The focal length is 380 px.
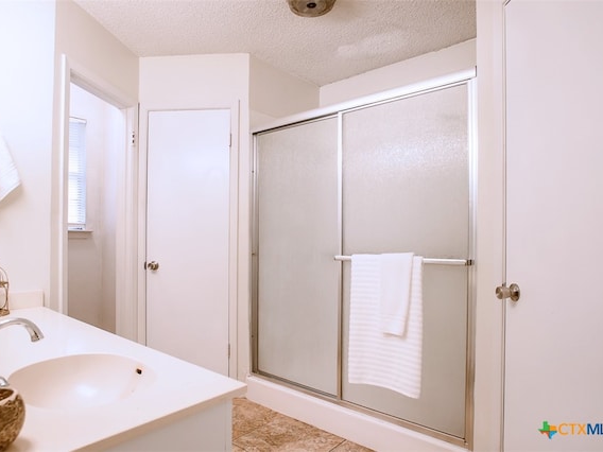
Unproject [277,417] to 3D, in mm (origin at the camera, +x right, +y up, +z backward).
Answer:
(-142, -1132, -2270)

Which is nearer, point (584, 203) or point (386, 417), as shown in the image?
point (584, 203)

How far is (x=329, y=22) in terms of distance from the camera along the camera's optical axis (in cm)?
223

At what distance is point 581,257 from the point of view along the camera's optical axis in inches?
40.5

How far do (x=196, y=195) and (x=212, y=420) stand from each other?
6.50 ft

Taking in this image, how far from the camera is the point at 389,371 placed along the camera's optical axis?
1.78m

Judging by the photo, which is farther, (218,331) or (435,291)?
(218,331)

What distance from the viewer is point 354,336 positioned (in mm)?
1921

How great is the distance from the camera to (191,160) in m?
2.61

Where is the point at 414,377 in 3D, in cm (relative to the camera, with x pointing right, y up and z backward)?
(49, -66, -169)

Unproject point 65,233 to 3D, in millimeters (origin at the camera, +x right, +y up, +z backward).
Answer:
(-1181, -40, -1888)

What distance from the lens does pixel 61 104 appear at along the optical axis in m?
1.86

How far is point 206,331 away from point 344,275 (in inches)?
42.4

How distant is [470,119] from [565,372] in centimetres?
103

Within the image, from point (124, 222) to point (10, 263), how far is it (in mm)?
972

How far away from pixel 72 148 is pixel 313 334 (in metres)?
2.40

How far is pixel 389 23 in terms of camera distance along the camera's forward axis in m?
2.25

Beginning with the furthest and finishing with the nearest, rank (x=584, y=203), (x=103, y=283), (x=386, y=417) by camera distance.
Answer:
(x=103, y=283) > (x=386, y=417) > (x=584, y=203)

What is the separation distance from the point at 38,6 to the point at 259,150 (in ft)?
4.46

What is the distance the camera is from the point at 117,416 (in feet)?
2.25

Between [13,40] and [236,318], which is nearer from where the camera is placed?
[13,40]

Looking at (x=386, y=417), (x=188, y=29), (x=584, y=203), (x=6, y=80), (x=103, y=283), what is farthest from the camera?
(x=103, y=283)

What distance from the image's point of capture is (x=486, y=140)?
154cm
